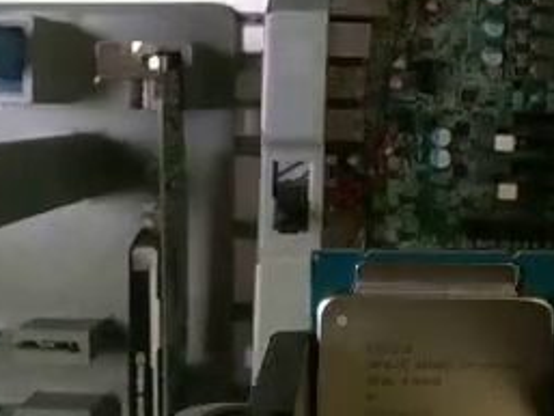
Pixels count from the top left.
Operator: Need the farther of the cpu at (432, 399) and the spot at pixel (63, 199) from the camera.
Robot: spot at pixel (63, 199)
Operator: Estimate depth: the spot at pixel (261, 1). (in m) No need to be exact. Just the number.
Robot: 0.39
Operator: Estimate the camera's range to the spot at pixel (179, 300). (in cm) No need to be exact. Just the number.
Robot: 36
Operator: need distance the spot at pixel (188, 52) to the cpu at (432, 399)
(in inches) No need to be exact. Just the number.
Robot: 11
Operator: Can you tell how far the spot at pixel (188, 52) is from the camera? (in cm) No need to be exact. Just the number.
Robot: 40
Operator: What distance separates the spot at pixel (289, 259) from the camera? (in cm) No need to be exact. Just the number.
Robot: 23
